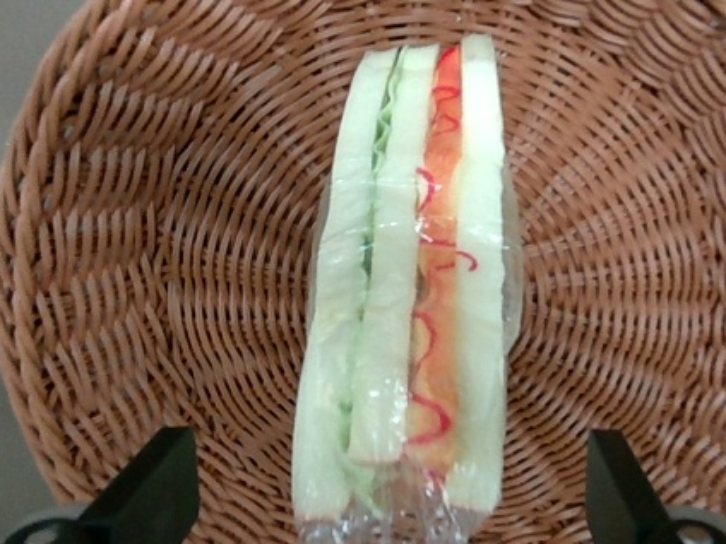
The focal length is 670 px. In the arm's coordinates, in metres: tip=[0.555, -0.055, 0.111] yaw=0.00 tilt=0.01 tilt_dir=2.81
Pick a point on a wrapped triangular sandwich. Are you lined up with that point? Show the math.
Wrapped triangular sandwich: at (403, 324)
Where the gripper would land: (397, 440)
Offset right in the image ≈ 0.003 m
Offset up in the image ≈ 0.031 m
Image right, in the arm's axes = (cos(yaw), sin(yaw)) = (cos(0.00), sin(0.00)) = (1.000, 0.000)
Image up, in the arm's axes = (-sin(yaw), cos(yaw)) = (0.000, 1.000)
Move = offset right × image right + offset up × image up = 0.003 × (1.000, 0.000) + 0.031 × (0.000, 1.000) = (0.003, 0.031) m
New position = tip + move = (0.555, -0.055) + (0.003, 0.031) = (0.558, -0.024) m
Length of the move = √(0.003² + 0.031²) = 0.031 m
Lined up (within 0.02 m)? 0.031 ≥ 0.02, so no
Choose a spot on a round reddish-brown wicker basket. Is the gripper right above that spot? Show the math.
Round reddish-brown wicker basket: at (714, 238)
Where the gripper would land: (397, 440)
Offset right in the image ≈ 0.115 m
Offset up in the image ≈ 0.032 m
Image right, in the arm's axes = (cos(yaw), sin(yaw)) = (cos(0.00), sin(0.00)) = (1.000, 0.000)
Image up, in the arm's axes = (-sin(yaw), cos(yaw)) = (0.000, 1.000)
Move = offset right × image right + offset up × image up = 0.115 × (1.000, 0.000) + 0.032 × (0.000, 1.000) = (0.115, 0.032) m
New position = tip + move = (0.555, -0.055) + (0.115, 0.032) = (0.670, -0.023) m
Length of the move = √(0.115² + 0.032²) = 0.119 m
Lined up (within 0.02 m)? 0.119 ≥ 0.02, so no
